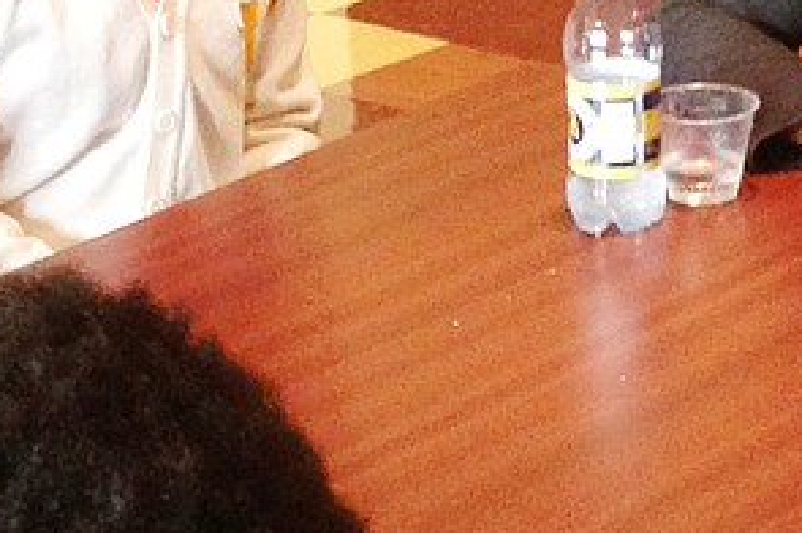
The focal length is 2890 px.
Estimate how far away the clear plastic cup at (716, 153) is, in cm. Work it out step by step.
Edges: (709, 82), (709, 209)
True span: about 10.3 cm
Apparent span = 209 - 82 = 127 px
Distance from the camera = focal length * true span / apparent span = 2890 * 10.3 / 127 = 234.4 cm
